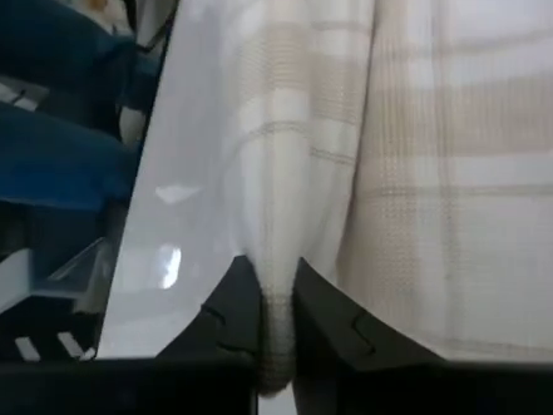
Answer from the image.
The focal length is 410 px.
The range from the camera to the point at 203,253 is 193mm.
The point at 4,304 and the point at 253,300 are 935mm apart.
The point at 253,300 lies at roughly 78mm from the camera.
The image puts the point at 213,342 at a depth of 61mm.
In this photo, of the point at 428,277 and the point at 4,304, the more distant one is the point at 4,304.
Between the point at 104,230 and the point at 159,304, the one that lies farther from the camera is the point at 104,230.
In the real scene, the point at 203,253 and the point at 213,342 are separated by 134mm, point to point.
